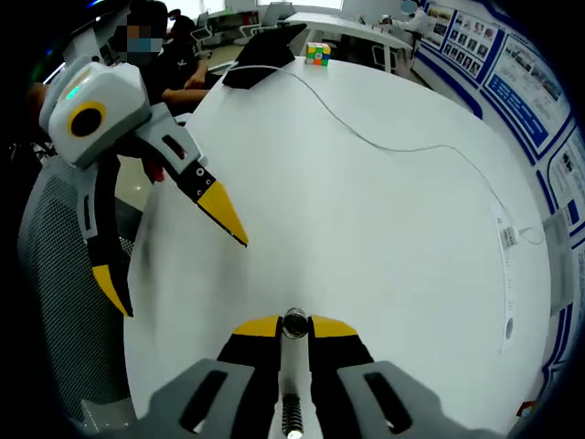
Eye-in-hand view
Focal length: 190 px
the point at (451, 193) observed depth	0.22 metres
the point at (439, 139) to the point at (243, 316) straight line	0.44 metres
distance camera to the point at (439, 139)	0.28 metres
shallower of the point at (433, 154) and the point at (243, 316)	the point at (243, 316)
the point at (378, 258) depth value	0.18 metres
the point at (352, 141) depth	0.25 metres
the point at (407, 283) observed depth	0.17 metres
